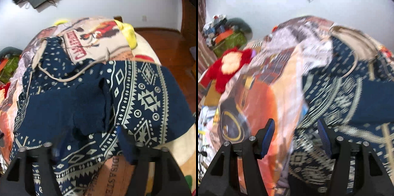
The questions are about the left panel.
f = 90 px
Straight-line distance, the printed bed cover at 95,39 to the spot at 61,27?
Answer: 415 millimeters
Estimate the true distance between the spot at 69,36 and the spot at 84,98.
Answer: 351 millimeters
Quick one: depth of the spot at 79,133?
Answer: 130 millimeters
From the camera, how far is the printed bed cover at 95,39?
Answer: 283 millimeters
